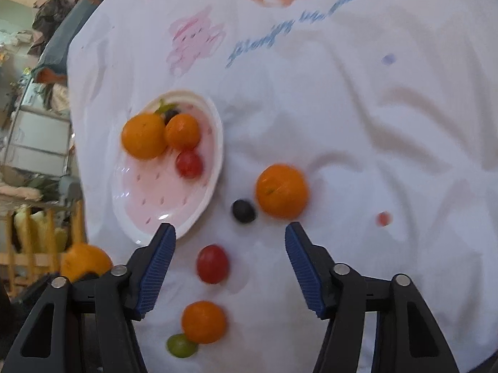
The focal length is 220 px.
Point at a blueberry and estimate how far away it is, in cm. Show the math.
Position in the image: (244, 211)
Opposite edges: (238, 199), (248, 223)
Size in the image = √((248 − 238)² + (223 − 199)²) = 26 px
True size ≈ 2.3 cm
Depth = focal length × true size / size in the image = 220 × 2.3 / 26 = 19.5 cm
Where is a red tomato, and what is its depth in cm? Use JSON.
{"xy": [212, 264], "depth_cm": 18.9}
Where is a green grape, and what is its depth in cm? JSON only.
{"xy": [181, 345], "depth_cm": 17.4}
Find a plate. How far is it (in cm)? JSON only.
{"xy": [153, 201], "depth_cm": 27.9}
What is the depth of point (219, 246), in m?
0.205
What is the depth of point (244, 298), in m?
0.175
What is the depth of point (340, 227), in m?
0.147
